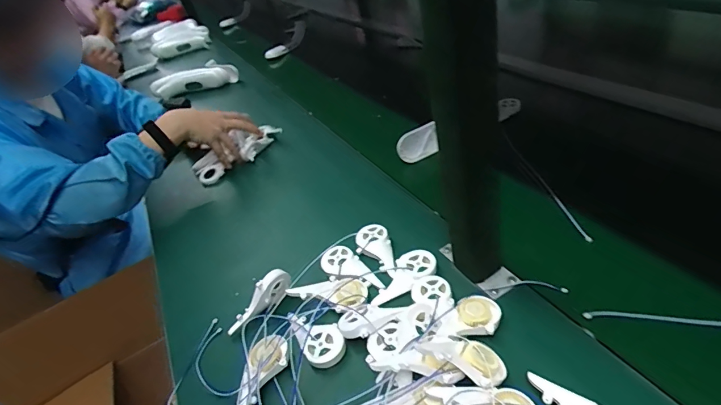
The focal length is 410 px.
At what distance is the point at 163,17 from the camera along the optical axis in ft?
7.700

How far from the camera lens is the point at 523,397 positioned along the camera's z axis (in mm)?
359

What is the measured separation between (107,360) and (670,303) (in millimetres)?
1030

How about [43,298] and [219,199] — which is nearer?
[219,199]

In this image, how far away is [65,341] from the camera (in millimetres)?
817

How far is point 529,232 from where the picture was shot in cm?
61.5

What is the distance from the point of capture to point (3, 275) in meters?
1.011

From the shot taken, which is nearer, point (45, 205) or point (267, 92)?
point (45, 205)

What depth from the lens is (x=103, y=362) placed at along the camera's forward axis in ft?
2.891

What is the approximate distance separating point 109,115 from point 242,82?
1.310 feet

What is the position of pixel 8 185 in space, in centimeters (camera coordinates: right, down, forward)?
(-53.8, -2.6, 63.5)

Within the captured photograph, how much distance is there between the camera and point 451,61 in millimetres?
325

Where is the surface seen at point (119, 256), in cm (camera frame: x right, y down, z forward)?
(-54.8, 12.4, 94.4)

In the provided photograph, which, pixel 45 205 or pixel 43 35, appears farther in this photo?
pixel 43 35

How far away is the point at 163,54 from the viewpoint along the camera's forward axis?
172.5cm

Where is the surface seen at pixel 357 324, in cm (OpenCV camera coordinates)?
(-0.3, 13.0, 44.1)

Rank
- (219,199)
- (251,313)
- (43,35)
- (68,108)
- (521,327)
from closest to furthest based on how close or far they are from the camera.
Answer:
1. (521,327)
2. (251,313)
3. (219,199)
4. (68,108)
5. (43,35)

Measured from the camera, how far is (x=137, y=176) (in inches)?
27.37

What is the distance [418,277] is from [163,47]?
168.0 centimetres

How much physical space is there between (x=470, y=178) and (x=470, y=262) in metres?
0.120

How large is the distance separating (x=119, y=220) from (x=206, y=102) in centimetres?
47.5

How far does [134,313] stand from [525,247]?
0.779 metres

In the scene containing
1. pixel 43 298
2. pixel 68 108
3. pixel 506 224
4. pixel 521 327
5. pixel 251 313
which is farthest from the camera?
pixel 43 298
